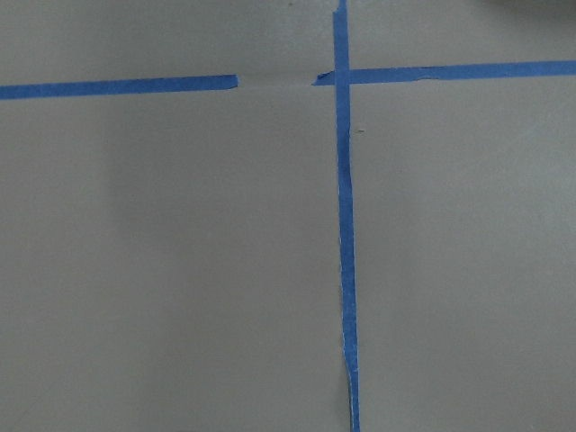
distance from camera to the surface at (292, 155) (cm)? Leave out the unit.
28.7
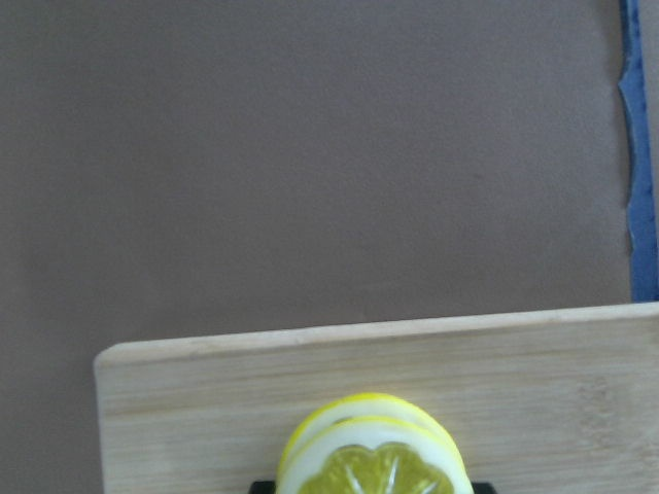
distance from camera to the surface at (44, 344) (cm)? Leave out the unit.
16.5
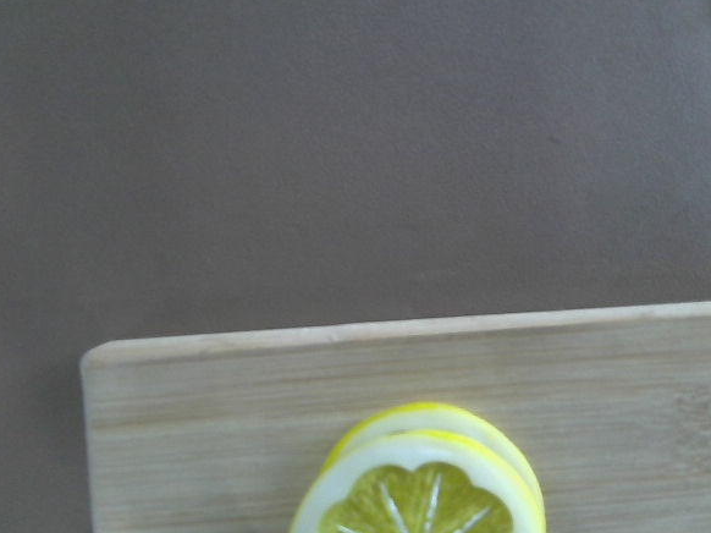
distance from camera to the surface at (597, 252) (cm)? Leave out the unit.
16.0
